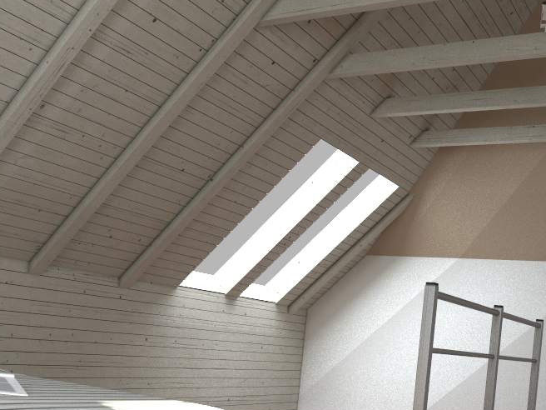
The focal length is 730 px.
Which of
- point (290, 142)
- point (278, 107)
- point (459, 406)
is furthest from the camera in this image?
point (459, 406)

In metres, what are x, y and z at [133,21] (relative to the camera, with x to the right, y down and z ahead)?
(-0.50, -0.65, 2.83)

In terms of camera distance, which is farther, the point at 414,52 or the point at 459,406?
the point at 459,406

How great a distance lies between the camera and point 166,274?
166 inches

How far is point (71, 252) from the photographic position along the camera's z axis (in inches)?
142

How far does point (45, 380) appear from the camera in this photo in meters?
1.81

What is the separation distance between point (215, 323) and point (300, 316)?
3.60 feet

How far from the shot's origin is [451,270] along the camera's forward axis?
5170 mm

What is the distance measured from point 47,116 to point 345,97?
5.21ft

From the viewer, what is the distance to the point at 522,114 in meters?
4.54

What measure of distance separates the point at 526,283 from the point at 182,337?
233cm

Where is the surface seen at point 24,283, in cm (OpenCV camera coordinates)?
(-116, 37, 345)

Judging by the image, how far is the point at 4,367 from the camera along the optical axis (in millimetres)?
3332

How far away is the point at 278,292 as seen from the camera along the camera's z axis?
532 centimetres

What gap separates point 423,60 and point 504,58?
14.1 inches

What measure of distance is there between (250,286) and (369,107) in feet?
5.55

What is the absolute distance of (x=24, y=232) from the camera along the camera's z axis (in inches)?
131

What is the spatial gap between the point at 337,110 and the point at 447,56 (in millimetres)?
780

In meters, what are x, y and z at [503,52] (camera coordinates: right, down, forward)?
(0.96, -0.63, 3.18)

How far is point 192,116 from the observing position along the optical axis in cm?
337

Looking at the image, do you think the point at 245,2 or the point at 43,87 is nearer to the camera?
the point at 43,87

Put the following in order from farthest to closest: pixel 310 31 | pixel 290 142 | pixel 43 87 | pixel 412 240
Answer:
1. pixel 412 240
2. pixel 290 142
3. pixel 310 31
4. pixel 43 87

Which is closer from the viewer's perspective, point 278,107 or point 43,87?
point 43,87
